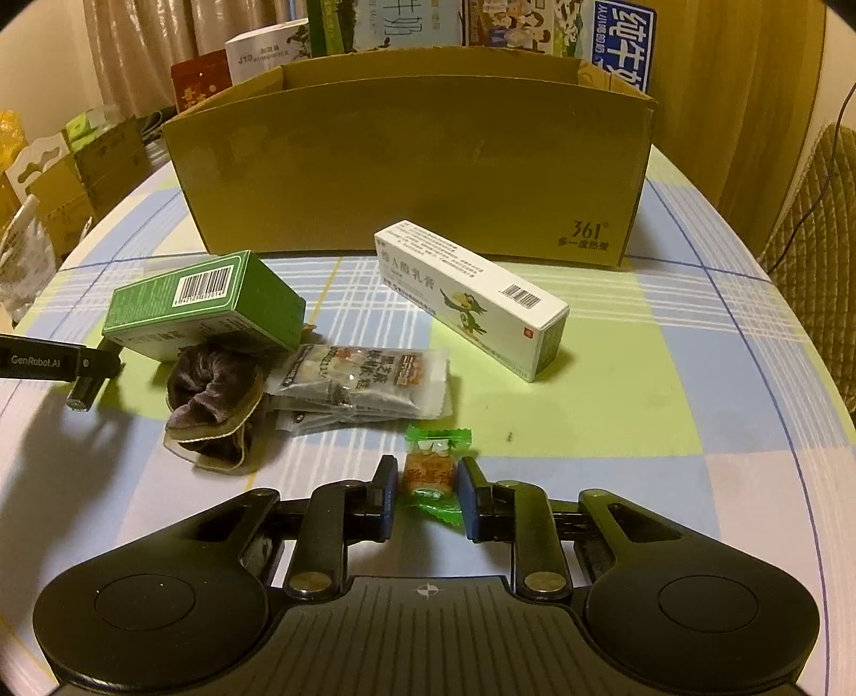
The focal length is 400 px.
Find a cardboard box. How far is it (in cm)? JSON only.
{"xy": [512, 153], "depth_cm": 20.7}
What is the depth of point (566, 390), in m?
0.197
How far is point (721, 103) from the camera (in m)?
0.457
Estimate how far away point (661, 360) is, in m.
0.206
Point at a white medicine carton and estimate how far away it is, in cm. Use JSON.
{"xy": [497, 310], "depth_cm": 18.8}
